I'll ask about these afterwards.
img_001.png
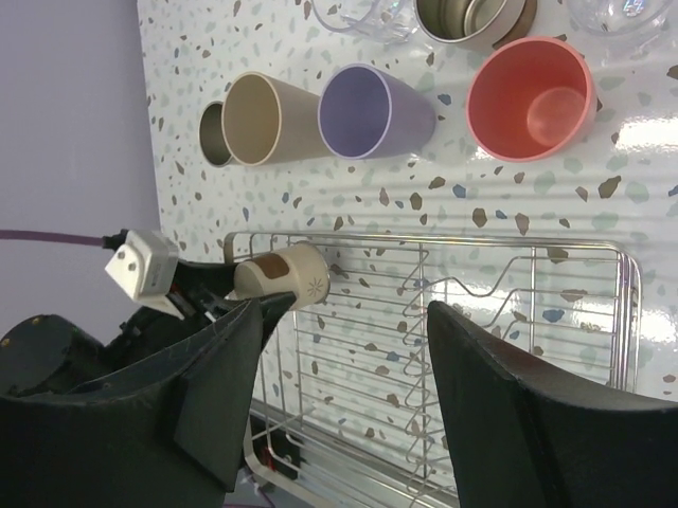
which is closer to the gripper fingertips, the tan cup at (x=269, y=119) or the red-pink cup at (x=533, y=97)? the red-pink cup
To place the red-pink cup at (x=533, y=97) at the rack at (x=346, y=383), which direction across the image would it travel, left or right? left
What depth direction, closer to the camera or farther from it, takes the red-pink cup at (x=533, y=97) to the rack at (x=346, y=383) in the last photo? farther
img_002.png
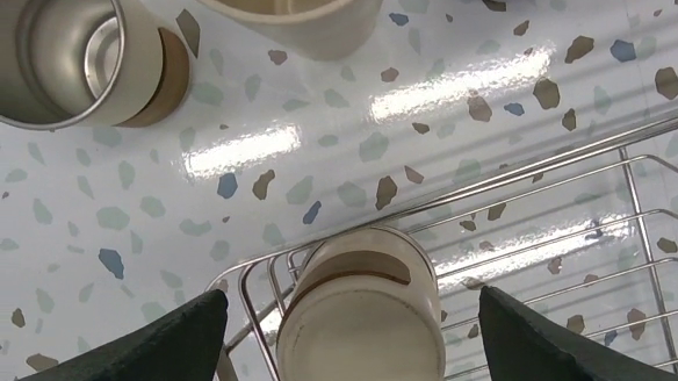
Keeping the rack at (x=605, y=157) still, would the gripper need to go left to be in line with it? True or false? false
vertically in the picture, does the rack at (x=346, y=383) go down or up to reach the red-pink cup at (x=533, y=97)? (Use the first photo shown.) up
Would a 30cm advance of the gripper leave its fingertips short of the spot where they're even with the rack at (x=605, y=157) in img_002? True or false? false
